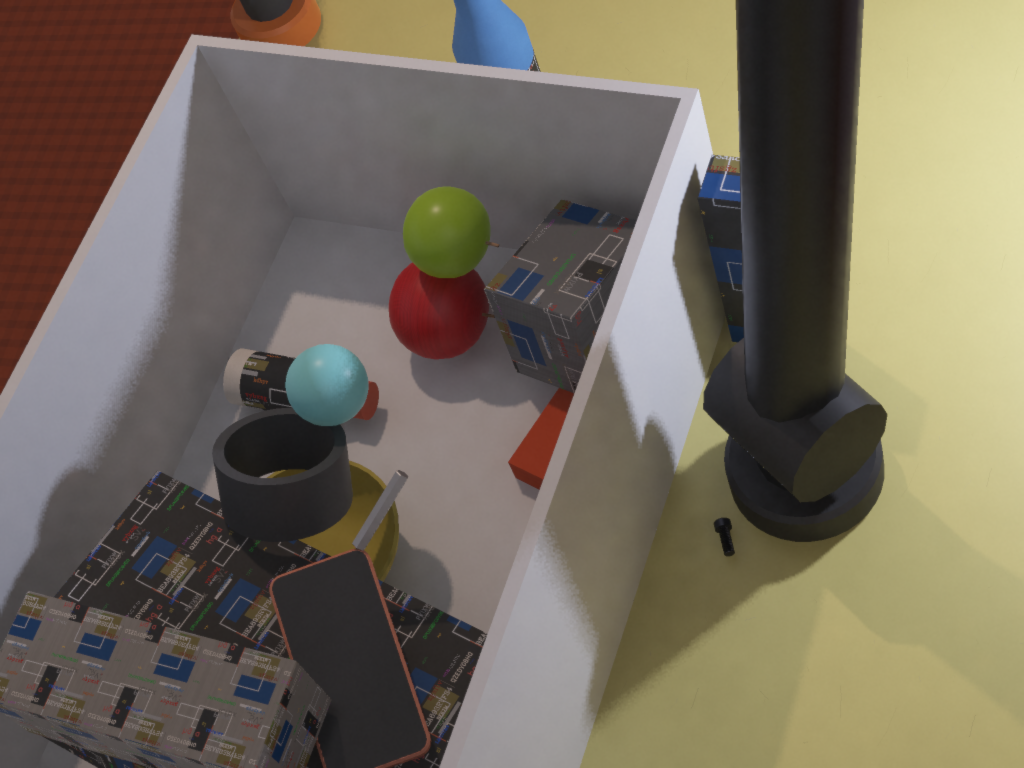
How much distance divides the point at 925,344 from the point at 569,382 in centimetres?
26.3

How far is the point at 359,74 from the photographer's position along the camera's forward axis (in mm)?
1273

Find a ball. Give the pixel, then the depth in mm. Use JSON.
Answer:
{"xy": [327, 385], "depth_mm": 1176}

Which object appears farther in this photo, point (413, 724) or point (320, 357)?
point (320, 357)

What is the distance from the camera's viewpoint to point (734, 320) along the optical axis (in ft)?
4.25

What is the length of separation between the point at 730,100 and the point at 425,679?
578 millimetres

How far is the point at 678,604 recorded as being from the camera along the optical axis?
1.22 metres

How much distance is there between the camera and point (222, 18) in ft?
9.23

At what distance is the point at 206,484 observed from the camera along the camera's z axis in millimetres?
1366

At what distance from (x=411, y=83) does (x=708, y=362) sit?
0.30 metres

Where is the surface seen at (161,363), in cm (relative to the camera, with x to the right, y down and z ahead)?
(-26.8, -1.6, 133.6)

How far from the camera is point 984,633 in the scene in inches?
45.65

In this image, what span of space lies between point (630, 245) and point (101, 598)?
1.403ft

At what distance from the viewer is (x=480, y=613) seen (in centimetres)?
125.2

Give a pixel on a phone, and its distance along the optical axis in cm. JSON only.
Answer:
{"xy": [351, 662], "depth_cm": 111.6}

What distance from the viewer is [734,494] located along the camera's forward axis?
1228mm

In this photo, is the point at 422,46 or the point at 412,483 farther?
the point at 422,46

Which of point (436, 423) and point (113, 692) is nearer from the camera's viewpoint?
point (113, 692)

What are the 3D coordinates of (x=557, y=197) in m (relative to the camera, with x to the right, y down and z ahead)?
(0.035, -0.142, 1.328)
